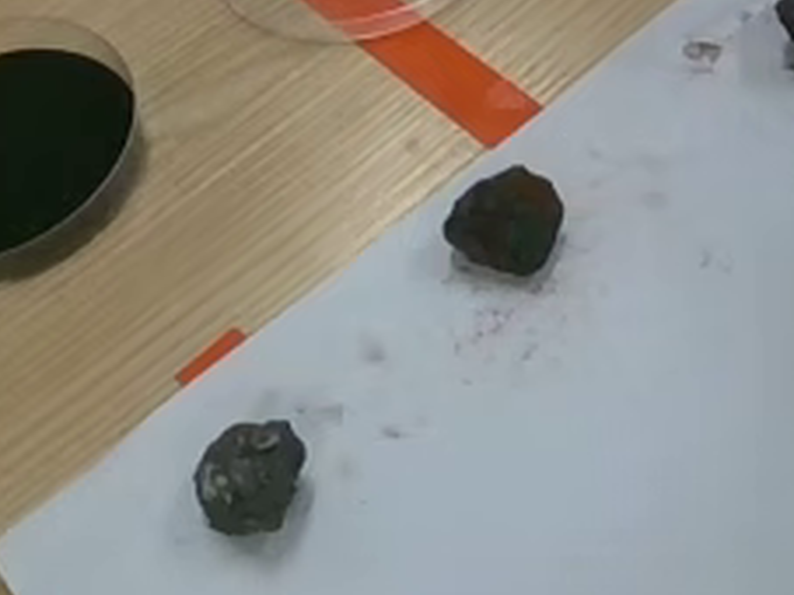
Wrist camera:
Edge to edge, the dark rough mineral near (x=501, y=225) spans 25 mm.
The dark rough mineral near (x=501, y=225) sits 334 mm from the camera.
